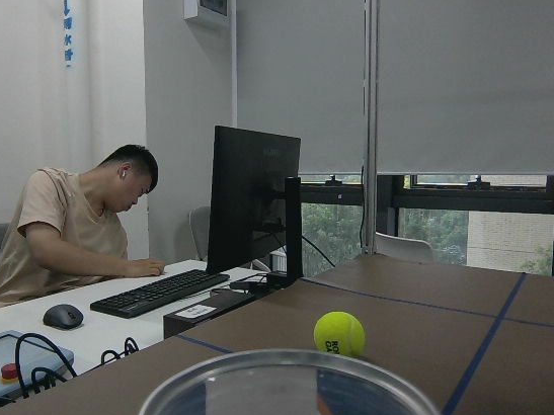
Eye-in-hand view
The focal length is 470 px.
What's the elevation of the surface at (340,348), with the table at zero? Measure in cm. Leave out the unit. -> 2.6
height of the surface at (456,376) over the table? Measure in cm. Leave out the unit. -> 0.0
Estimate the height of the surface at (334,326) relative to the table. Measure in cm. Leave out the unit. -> 5.4
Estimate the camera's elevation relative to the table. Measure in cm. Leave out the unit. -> 28.3
